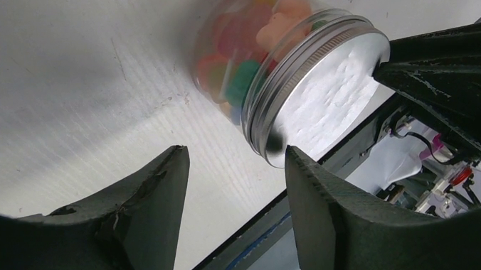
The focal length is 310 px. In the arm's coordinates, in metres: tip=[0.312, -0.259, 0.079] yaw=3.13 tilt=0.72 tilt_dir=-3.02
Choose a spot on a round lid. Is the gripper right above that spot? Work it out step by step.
Round lid: at (315, 95)
Spot straight below the gripper: (176, 96)
Gap right in the image: about 0.034 m
Gap up in the image: about 0.028 m
Image right, in the arm's axes = (cos(yaw), sin(yaw)) = (cos(3.13), sin(3.13)) = (-1.000, 0.012)
Image up, in the arm's axes = (-sin(yaw), cos(yaw)) = (-0.012, -1.000)
Move = gap right * image right + gap up * image up = 0.034 * (-1.000, 0.012) + 0.028 * (-0.012, -1.000) = (-0.034, -0.028) m
Goal = tip + move = (0.312, -0.259) + (-0.034, -0.028) = (0.278, -0.287) m
Distance to move = sqrt((-0.034)^2 + (-0.028)^2) = 0.044 m
Lined up (within 0.02 m)? 0.044 >= 0.02, so no
